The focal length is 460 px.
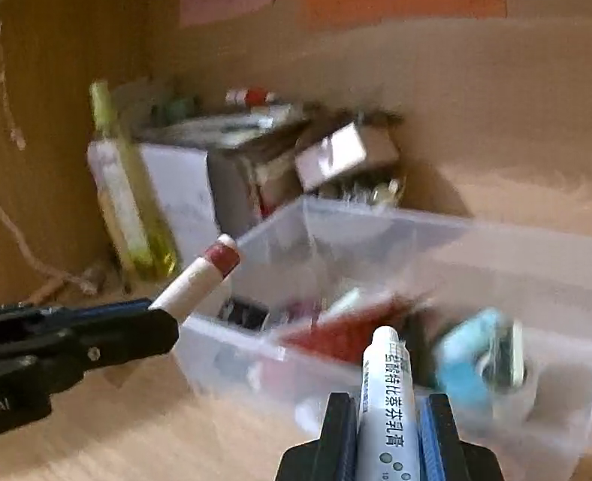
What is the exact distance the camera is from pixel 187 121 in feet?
1.582

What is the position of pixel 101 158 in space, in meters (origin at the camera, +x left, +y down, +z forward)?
(0.199, -0.085, 0.437)

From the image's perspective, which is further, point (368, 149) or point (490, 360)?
point (368, 149)

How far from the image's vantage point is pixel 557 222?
0.384m

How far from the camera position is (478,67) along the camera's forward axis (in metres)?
0.368

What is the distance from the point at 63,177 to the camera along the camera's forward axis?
0.524m

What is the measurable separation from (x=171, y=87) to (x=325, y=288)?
36.5cm

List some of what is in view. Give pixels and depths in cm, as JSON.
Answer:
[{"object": "white tube", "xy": [386, 436], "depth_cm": 10.3}, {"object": "red-capped stick", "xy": [200, 282], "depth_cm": 19.8}]

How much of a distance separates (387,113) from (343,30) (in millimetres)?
97

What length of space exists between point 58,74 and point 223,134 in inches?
10.50

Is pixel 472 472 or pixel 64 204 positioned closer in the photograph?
pixel 472 472

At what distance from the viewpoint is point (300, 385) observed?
8.90 inches

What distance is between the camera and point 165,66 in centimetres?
58.5

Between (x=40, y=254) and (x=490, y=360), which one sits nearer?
(x=490, y=360)

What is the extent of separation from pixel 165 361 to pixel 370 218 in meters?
0.200

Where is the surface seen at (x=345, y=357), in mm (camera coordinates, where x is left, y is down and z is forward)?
(-28, 67, 261)

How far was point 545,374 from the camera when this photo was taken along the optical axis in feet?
0.834

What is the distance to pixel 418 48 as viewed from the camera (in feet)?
1.292
